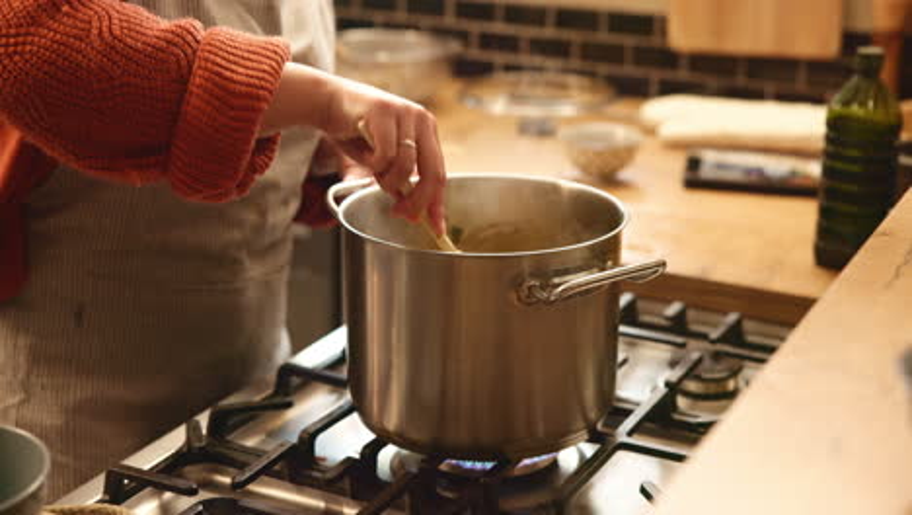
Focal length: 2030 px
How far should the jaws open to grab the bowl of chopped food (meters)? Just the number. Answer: 0.10
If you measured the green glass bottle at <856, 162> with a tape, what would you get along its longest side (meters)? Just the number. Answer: 0.25
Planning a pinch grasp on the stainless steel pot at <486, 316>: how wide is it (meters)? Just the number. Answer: 0.27
